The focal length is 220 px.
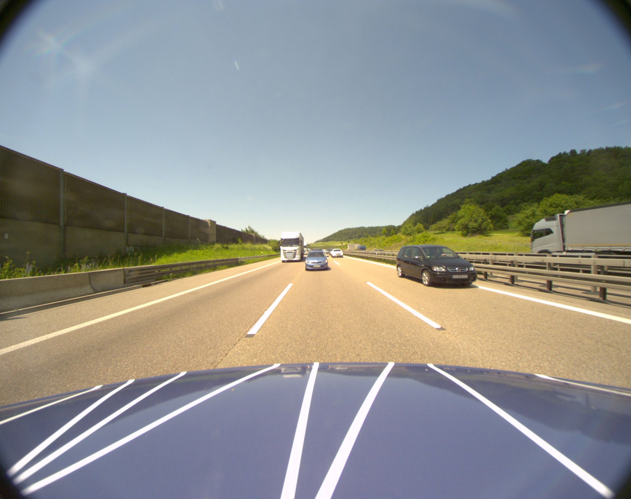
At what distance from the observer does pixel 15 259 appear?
9176 mm

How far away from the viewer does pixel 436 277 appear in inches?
325

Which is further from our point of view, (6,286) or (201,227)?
(201,227)

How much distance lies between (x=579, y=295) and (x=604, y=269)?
233 centimetres

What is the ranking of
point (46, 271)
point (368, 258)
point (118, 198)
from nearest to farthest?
point (46, 271) < point (118, 198) < point (368, 258)

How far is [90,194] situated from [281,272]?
12178mm

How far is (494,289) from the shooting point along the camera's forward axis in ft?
27.1

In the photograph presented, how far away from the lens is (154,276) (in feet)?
38.0

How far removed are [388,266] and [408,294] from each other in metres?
11.4

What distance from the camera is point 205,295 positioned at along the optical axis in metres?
8.52

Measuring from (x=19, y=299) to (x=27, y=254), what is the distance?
5.44m

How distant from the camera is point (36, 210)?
1001cm

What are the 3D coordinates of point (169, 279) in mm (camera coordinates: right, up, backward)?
(-8252, -1535, -12424)

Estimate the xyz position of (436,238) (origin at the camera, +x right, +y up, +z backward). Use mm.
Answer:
(34238, 3773, -63187)

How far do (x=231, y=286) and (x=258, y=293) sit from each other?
245 centimetres

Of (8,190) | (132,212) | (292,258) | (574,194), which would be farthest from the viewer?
(574,194)

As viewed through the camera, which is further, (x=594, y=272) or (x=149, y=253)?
(x=149, y=253)

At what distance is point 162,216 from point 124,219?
4946mm

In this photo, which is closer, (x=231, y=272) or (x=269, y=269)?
(x=231, y=272)

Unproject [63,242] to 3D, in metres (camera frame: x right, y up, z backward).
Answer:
(-12.96, 0.49, -11.35)

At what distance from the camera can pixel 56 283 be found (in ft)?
23.7

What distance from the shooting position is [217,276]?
15125 millimetres

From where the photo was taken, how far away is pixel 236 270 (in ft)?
63.6
